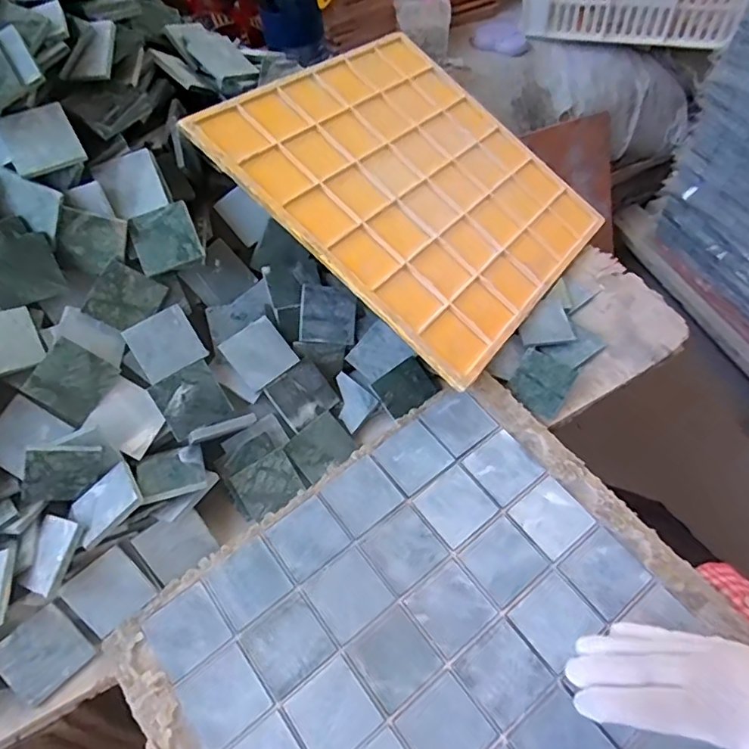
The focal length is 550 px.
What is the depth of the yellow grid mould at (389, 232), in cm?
52.0
